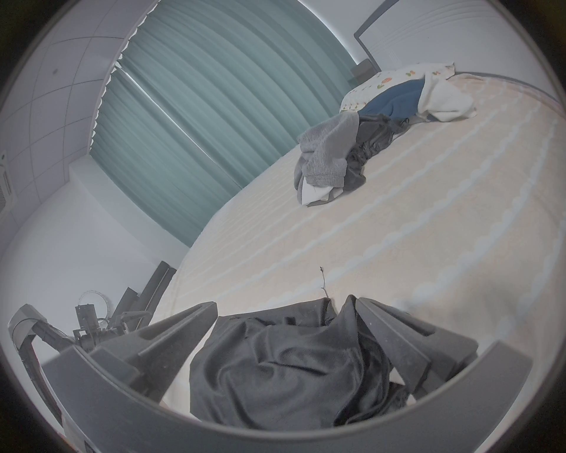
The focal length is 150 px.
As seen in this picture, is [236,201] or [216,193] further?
[216,193]

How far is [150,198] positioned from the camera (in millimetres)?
1799

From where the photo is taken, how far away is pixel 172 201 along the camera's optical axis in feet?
6.046

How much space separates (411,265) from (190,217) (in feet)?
7.862

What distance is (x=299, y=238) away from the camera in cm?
30.5

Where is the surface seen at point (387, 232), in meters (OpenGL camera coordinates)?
(0.140, -0.008, -0.180)

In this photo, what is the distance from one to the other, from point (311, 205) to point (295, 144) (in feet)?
4.212

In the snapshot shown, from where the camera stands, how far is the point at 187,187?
5.613ft

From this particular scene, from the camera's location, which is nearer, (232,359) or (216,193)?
(232,359)

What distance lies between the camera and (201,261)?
0.690 metres

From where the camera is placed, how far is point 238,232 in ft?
1.950

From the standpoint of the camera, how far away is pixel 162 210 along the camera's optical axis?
193.6cm

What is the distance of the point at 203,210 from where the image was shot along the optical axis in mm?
1934

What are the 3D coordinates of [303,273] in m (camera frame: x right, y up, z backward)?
(0.034, -0.074, -0.237)

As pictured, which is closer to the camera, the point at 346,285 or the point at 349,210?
the point at 346,285

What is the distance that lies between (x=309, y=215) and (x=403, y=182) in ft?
0.637

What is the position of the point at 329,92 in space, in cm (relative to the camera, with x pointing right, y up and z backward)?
(42.2, 120.4, -107.1)

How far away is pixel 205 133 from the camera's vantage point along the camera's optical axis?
1.325 m

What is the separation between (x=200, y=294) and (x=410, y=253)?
0.561m

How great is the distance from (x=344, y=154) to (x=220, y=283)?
45.8cm

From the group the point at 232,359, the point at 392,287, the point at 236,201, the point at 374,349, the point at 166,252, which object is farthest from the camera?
the point at 166,252

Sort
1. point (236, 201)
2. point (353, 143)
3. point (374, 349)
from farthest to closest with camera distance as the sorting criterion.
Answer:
point (236, 201)
point (353, 143)
point (374, 349)

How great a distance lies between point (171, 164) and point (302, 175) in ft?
6.197
